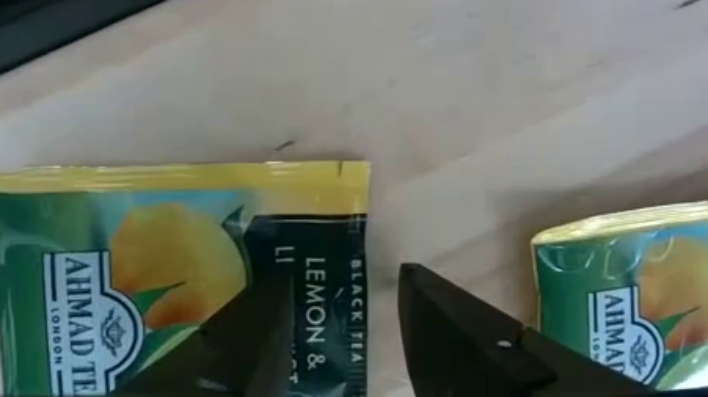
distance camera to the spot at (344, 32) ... 4.1 inches
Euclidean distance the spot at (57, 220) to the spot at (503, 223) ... 3.6 inches
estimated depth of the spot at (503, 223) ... 4.5 inches
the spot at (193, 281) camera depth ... 3.9 inches
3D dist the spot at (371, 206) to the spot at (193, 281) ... 1.6 inches
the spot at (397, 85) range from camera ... 4.2 inches
